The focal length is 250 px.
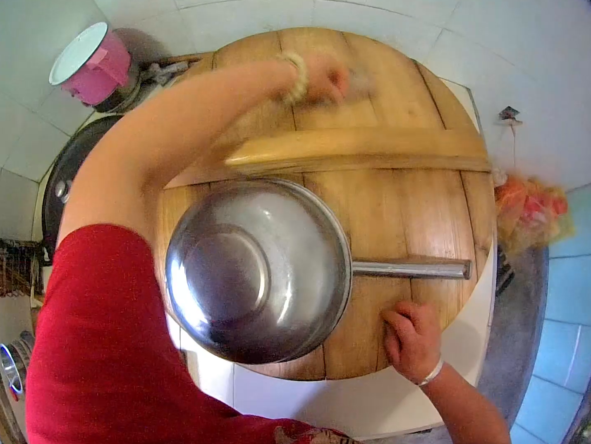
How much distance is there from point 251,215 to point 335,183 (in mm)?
155

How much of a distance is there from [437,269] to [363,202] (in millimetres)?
136

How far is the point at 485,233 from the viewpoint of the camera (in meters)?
0.34

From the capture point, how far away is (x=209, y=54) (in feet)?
1.28

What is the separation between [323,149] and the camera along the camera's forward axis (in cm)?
29.4

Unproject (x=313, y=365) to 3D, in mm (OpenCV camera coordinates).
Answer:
(27, 194, 306)

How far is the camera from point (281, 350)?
22.6cm

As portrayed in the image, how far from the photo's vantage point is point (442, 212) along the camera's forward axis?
34.0 cm

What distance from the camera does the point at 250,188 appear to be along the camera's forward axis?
28.5 centimetres

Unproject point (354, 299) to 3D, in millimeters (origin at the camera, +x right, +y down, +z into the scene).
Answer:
(79, 101, 319)

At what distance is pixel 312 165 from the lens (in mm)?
333

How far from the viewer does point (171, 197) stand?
33.3 centimetres

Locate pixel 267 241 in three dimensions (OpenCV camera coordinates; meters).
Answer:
(-0.024, 0.016, 0.214)

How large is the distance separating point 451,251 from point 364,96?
27.5cm

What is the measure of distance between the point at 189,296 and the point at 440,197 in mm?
365

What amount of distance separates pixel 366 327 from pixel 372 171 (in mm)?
216

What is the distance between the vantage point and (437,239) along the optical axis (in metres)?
0.33

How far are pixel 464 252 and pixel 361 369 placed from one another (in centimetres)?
23.9
